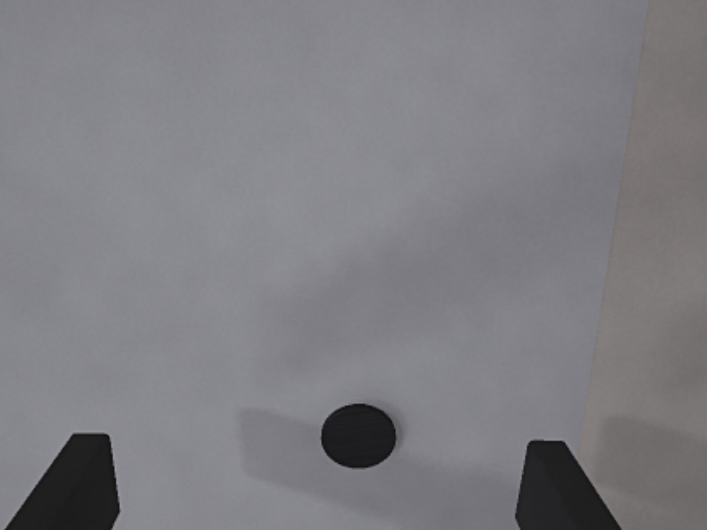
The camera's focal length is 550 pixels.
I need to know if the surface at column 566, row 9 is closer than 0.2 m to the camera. Yes.
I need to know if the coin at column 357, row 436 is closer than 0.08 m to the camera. No.
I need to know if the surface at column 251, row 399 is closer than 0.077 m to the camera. No.
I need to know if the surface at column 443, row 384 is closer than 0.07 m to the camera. No.
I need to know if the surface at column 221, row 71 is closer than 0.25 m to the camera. Yes.
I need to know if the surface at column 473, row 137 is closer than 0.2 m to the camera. Yes.
